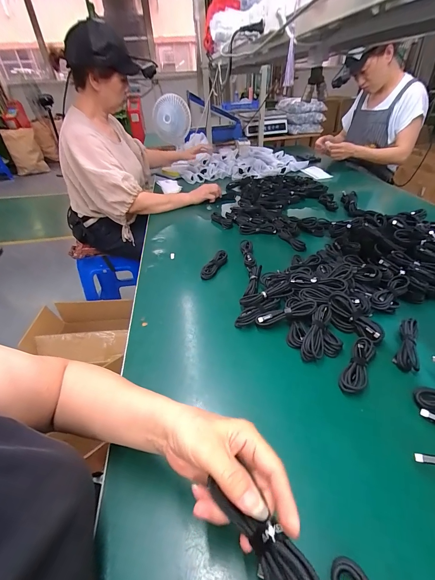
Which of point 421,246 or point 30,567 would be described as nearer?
point 30,567

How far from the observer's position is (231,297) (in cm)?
89.0

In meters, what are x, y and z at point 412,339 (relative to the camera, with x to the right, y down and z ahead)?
(0.329, 0.083, 0.458)

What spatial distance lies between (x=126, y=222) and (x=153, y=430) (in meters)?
0.908

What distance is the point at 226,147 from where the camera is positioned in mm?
1769

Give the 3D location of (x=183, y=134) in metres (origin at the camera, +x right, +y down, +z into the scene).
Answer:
(-0.191, -0.874, 1.523)

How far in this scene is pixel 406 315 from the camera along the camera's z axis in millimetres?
521

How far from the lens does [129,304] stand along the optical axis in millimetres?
1175

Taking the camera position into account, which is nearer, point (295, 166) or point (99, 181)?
point (99, 181)

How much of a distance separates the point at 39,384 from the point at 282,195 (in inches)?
38.52

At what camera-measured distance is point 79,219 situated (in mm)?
1117

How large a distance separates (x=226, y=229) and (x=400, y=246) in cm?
48.9

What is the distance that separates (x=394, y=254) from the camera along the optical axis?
61.4 centimetres

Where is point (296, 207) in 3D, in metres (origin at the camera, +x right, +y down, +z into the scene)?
(0.303, -0.317, 1.038)

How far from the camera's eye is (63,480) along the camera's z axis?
22.9 cm

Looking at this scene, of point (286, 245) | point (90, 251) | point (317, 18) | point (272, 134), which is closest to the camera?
point (317, 18)

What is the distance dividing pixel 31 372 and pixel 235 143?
1788 mm

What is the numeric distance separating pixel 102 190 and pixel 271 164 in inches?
33.23

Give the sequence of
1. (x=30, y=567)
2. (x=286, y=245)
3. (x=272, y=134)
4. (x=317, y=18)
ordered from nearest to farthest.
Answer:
(x=30, y=567), (x=317, y=18), (x=286, y=245), (x=272, y=134)

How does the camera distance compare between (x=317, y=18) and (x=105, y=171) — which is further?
(x=105, y=171)

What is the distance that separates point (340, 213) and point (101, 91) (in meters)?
0.910

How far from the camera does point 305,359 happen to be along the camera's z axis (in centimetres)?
45.0

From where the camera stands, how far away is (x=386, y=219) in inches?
27.20
